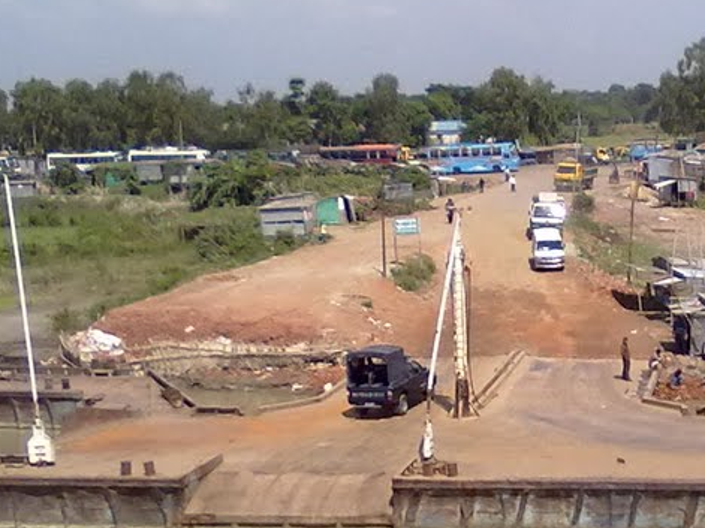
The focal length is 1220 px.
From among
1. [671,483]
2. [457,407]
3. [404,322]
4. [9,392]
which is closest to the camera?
[671,483]

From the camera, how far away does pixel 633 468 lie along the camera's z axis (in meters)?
23.3

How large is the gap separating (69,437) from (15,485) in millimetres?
5005

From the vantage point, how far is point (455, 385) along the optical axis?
28834 mm

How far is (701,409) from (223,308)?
18.4 metres

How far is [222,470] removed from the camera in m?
25.3

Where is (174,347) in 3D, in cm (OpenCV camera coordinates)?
(-541, 258, 3842)

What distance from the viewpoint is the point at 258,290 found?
43.5 meters

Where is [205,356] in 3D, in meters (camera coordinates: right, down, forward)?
(-4.41, 2.83, 37.93)

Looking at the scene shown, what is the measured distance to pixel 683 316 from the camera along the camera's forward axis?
3536 cm

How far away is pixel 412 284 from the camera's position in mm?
44851

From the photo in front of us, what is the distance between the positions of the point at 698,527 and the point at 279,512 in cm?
780

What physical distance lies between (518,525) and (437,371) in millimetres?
11101

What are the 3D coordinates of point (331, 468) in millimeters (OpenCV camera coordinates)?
(-409, 4178, 25068)

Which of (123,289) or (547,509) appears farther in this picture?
(123,289)

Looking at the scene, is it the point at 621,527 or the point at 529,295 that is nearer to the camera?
the point at 621,527

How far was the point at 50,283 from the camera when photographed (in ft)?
185

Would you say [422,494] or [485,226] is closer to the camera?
[422,494]

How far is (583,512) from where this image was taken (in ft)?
72.3

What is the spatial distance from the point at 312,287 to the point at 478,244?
12.1m

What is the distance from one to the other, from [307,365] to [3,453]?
9.45 m

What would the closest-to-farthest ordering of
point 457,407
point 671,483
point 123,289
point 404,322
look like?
point 671,483 → point 457,407 → point 404,322 → point 123,289

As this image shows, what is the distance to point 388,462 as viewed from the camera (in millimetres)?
25218
